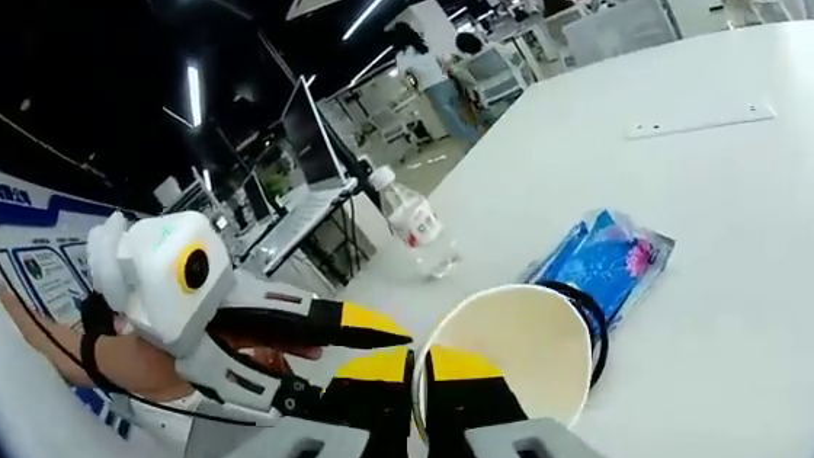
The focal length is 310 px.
Moving the paper cup and the bottle at (406, 210) only sideways so that one eclipses the other as seen from the camera, which gets eclipsed, the bottle at (406, 210) or the paper cup? the bottle
If a printer prints this photo starting from its bottom edge, which of the bottle at (406, 210) or the paper cup gets printed first? the paper cup
Starting a slow upward pan at the bottom of the picture, which would a viewer see before the other: the bottle at (406, 210) or the paper cup? the paper cup
